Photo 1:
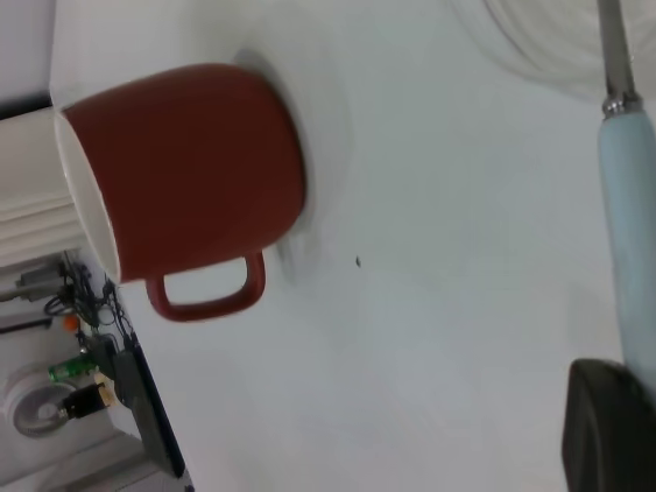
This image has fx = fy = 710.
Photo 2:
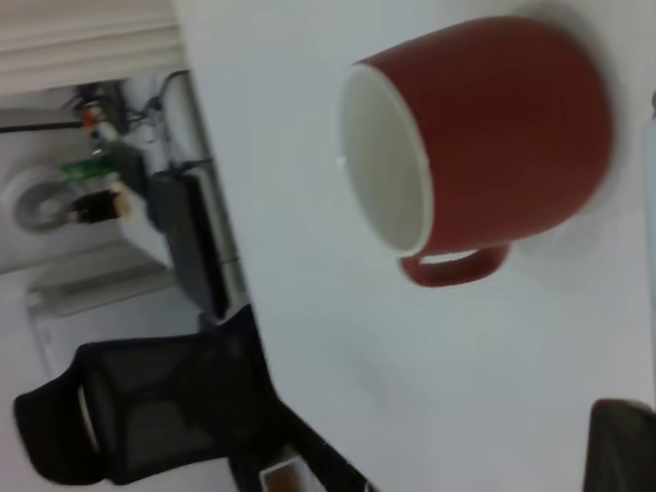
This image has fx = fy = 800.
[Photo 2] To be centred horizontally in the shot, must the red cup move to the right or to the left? Left.
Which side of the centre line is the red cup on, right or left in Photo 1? Left.
